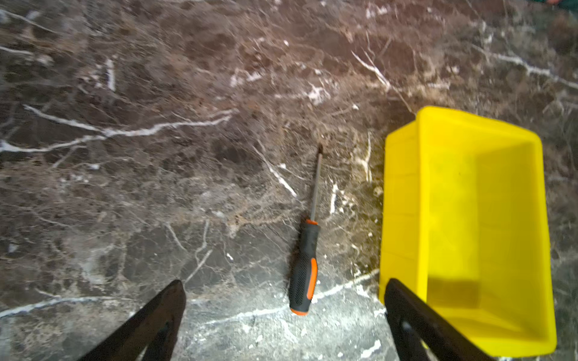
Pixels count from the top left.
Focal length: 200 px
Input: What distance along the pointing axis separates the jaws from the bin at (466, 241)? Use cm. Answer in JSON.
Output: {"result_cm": 16.2}
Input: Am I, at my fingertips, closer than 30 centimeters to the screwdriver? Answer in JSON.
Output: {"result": true}
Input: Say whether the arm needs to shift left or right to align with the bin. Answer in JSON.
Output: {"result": "right"}
